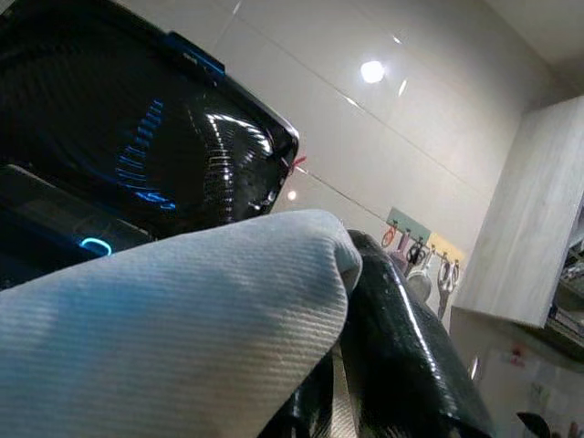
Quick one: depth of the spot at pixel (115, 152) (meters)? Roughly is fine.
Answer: 0.54
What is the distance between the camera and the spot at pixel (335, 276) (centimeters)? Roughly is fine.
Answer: 6
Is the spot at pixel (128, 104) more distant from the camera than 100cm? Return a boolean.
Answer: False
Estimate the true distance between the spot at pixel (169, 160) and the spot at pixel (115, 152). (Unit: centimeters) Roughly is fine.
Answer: 8
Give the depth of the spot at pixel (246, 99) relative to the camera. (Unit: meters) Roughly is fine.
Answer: 0.66
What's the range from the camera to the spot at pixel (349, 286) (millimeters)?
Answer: 67
